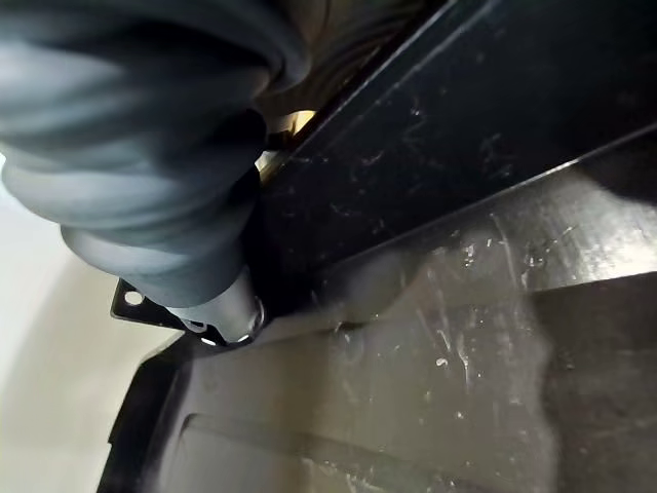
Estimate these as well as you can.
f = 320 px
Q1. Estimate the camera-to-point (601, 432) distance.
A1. 2.9 inches.

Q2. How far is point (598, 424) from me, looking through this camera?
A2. 2.9 inches.

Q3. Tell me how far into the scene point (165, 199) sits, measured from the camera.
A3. 3.2 inches.

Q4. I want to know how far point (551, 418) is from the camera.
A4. 3.2 inches.

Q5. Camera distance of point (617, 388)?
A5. 2.9 inches.

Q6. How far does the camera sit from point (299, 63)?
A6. 2.8 inches.

